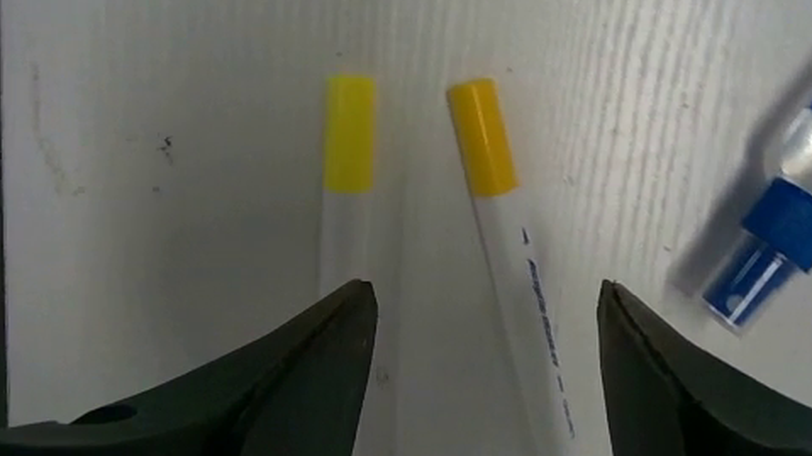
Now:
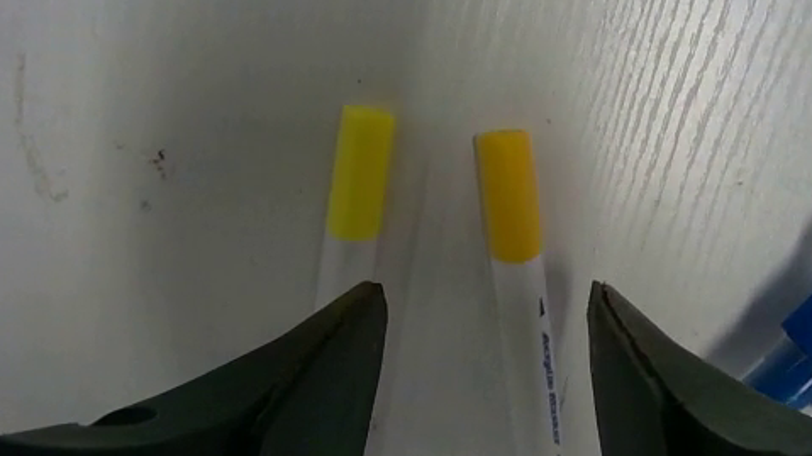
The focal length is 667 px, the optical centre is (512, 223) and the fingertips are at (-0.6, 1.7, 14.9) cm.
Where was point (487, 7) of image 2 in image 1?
out of view
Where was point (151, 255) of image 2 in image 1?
[165, 236]
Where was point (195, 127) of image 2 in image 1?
[197, 113]
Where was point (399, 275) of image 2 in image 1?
[393, 221]
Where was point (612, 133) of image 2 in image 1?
[567, 73]
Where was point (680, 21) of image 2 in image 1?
out of view
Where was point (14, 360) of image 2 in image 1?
[42, 352]
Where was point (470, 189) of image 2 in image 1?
[448, 135]
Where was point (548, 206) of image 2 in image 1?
[519, 144]
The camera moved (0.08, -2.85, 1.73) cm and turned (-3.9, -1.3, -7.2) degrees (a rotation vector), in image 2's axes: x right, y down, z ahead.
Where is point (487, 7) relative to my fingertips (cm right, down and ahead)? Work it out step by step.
Match in image 1: out of view, so can't triangulate
Depth by eye ≈ 15.1 cm
Right of the camera = (x − centre x) × depth / focal length = (487 − 512) × 15.1 / 667 = -0.6 cm
Down from the camera = (y − centre y) × depth / focal length = (7 − 223) × 15.1 / 667 = -4.9 cm
From the fingertips = (right, down, depth) − fingertips = (-0.6, -4.9, 15.1) − (-0.6, 1.7, 14.9) = (0.0, -6.6, 0.2) cm
Between the fingers? no
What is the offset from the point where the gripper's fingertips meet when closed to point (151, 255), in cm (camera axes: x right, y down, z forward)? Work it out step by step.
Match in image 1: (165, 236)
Lens distortion: small
Corrected for the turn = (165, 236) rotated by (3.9, 1.3, 7.2) degrees = (187, 148)
Shift in y = 148 − 255 = -107 px
Pixels from centre = 148 − 223 = -75 px
Depth = (focal length × move down − pixels from centre × move ahead) / shift = (667 × (-2.85) − (-75) × 1.73) / (-107) = (-1900.95 − (-129.75)) / (-107) = -1771.2 / (-107) = 16.6 cm
Right of the camera = (x − centre x) × depth / focal length = (151 − 512) × 16.6 / 667 = -9.0 cm
Down from the camera = (y − centre y) × depth / focal length = (255 − 223) × 16.6 / 667 = 0.8 cm
From the fingertips = (right, down, depth) − fingertips = (-9.0, 0.8, 16.6) − (-0.6, 1.7, 14.9) = (-8.4, -0.9, 1.7) cm
Between the fingers? no
